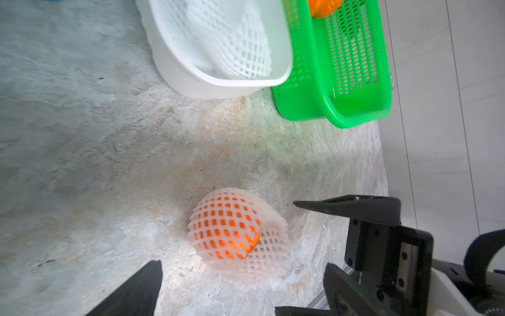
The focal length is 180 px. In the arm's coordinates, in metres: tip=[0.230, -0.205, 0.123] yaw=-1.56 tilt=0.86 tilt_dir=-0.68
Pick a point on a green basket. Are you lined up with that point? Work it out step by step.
Green basket: pixel (337, 84)
Where the gripper would land if it went straight down: (188, 236)
Error right in the image ≈ 0.322 m
Error up in the image ≈ 0.262 m
Image right, in the arm's axes = (cos(yaw), sin(yaw)) = (cos(-1.56), sin(-1.56)) = (0.011, -1.000)
Image up, in the arm's axes = (-sin(yaw), cos(yaw)) = (1.000, 0.011)
Move = error right × image right + error up × image up = 0.322 × (0.011, -1.000) + 0.262 × (1.000, 0.011) = (0.266, -0.319) m
New position = tip + move = (0.230, -0.205) + (0.266, -0.319) = (0.496, -0.524) m
Length of the move = √(0.266² + (-0.319)²) = 0.415 m
Lined up (within 0.02 m)? 0.415 ≥ 0.02, so no
